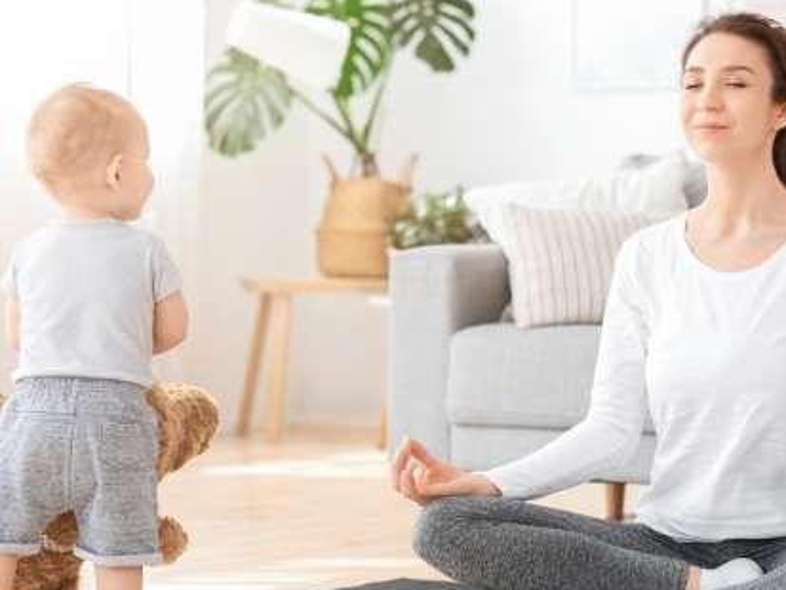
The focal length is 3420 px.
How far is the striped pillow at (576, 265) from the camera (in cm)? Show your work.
Edge pixels: (497, 220), (656, 220)
Real size ≈ 32.6 cm
Size in pixels = 656 − 497 = 159 px
Distance from the camera = focal length × real size ÷ size in pixels = 3420 × 32.6 ÷ 159 = 701.2 cm
